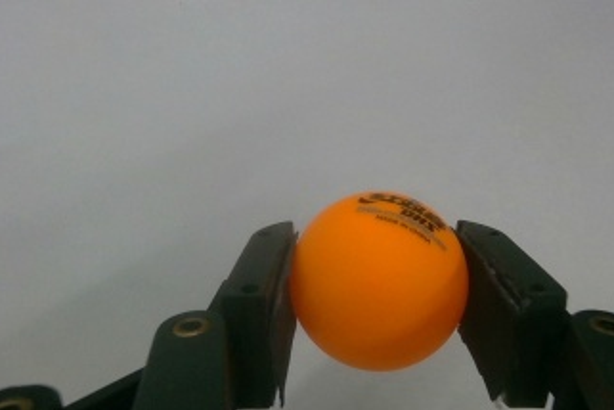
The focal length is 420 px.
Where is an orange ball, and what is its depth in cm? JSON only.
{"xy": [377, 274], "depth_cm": 7.2}
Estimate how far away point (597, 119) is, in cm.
28.1
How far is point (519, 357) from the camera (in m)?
0.071
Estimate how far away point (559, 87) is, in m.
0.293
